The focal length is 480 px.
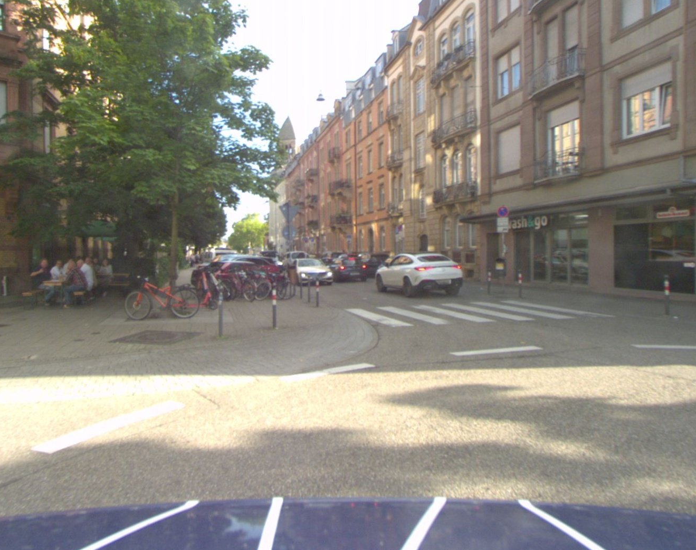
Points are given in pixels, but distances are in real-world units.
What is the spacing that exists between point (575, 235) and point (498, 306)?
6321 millimetres

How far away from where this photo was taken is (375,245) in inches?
1620

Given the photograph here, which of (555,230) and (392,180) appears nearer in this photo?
(555,230)

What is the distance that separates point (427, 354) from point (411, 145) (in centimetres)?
2683

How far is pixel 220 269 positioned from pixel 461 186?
577 inches

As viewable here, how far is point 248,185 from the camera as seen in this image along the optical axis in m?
10.8

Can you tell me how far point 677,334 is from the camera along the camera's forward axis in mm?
10448

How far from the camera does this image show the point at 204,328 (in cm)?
1044

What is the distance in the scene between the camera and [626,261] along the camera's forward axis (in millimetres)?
16821

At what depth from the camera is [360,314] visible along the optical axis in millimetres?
14015

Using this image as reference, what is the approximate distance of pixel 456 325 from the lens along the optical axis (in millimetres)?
11506

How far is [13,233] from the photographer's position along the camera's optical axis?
1383 centimetres

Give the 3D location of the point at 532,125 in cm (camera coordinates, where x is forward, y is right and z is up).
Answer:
(2107, 740, 622)

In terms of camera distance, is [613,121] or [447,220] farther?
[447,220]

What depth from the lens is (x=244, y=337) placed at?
30.8ft

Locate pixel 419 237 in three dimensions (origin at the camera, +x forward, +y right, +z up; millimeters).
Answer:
(33023, 4429, 2506)

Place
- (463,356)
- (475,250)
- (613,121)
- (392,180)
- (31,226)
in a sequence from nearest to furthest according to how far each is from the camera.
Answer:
(463,356) < (31,226) < (613,121) < (475,250) < (392,180)

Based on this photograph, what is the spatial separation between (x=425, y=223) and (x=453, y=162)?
5.09 meters

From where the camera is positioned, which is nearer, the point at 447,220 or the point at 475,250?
the point at 475,250

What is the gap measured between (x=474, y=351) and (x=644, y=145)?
11.6 m

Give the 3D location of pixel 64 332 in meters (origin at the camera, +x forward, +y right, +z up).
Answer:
(9.47, -6.05, -1.22)

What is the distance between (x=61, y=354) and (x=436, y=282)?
12.2 meters

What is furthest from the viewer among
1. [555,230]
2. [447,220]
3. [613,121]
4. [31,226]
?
[447,220]
